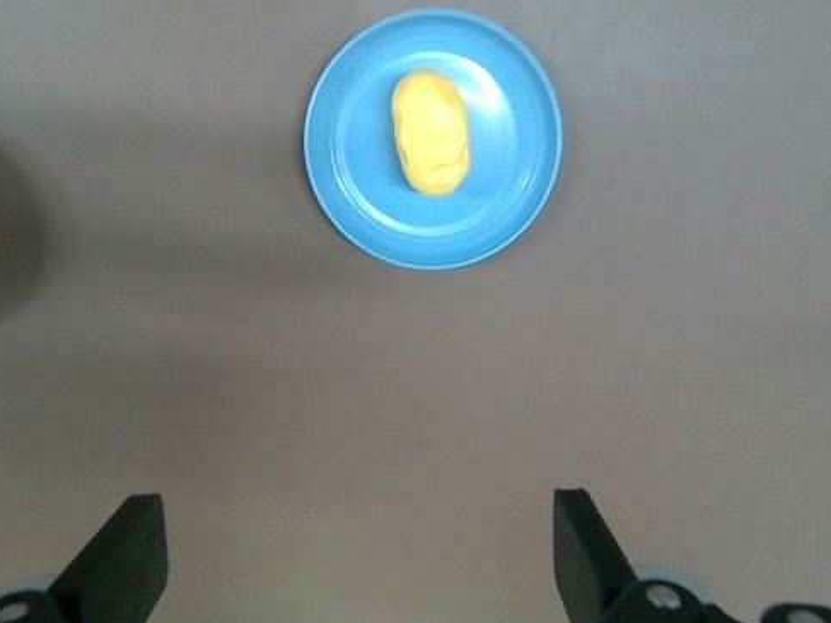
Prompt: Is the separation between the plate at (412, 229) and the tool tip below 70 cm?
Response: yes

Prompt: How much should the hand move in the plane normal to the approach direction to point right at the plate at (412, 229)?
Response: right: 2.1 cm, up: 4.2 cm

